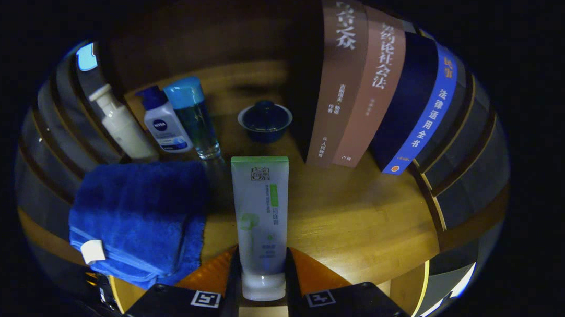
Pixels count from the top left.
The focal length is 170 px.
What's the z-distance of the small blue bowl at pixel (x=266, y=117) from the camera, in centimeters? 21.1cm
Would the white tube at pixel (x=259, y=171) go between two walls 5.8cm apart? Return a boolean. True
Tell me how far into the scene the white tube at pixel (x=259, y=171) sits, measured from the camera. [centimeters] 10.8cm
